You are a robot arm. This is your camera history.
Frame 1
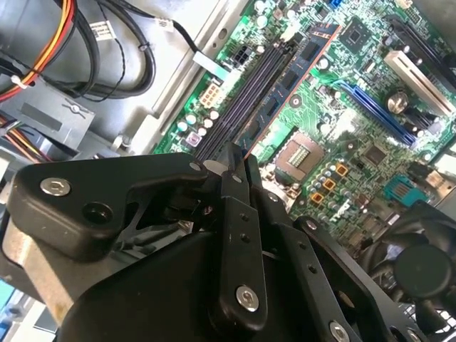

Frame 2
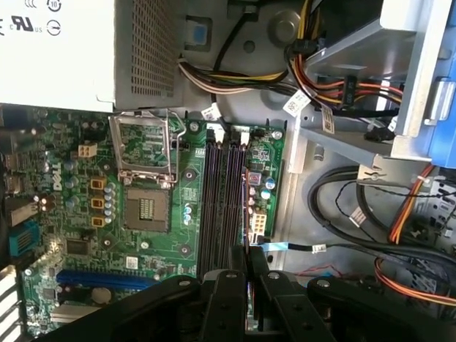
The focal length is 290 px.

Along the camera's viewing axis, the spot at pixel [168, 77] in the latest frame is 197 millimetres out.
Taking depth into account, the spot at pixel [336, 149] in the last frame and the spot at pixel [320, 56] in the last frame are 55 millimetres apart.
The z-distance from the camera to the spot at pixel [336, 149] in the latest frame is 162 millimetres.
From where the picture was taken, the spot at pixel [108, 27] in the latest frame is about 101 millimetres away.
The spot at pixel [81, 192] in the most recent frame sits 265 millimetres from the camera.
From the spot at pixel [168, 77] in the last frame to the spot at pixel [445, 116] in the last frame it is 157 millimetres.
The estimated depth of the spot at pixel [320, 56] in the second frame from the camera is 169 millimetres.
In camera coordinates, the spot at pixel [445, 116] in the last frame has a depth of 100 millimetres.
